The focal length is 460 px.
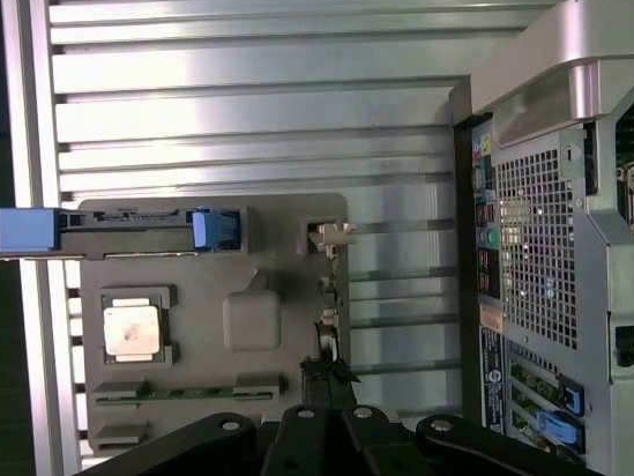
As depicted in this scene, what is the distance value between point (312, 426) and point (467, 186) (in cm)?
30.3

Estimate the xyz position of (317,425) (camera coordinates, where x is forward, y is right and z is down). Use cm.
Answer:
(10.0, 0.0, 4.1)

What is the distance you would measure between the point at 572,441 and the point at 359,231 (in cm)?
20.5

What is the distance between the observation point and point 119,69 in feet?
1.20

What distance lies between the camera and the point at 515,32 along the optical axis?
0.38 metres

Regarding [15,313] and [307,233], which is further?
[15,313]

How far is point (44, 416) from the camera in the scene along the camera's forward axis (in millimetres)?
368

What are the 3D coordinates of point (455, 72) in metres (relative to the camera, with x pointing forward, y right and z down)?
(0.379, 0.115, -0.138)

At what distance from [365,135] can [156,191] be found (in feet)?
0.59

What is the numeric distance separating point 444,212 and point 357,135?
97 mm

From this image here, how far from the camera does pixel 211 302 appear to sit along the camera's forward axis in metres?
0.37

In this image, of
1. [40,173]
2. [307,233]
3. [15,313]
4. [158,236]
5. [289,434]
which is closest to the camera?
[289,434]

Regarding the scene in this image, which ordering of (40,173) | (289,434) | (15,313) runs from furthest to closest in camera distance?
(15,313) > (40,173) > (289,434)

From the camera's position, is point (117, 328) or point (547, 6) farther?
point (547, 6)

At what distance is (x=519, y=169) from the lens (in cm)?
29.8

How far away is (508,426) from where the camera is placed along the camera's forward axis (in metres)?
0.37

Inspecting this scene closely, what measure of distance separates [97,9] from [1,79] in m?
1.07

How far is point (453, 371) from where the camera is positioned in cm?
38.9

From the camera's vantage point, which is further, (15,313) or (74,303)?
(15,313)

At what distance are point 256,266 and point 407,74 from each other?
7.92 inches

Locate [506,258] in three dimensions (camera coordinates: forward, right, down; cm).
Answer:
(32.0, 13.2, 1.4)

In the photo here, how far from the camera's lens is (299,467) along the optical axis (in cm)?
8.3

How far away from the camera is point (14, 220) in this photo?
20.9cm
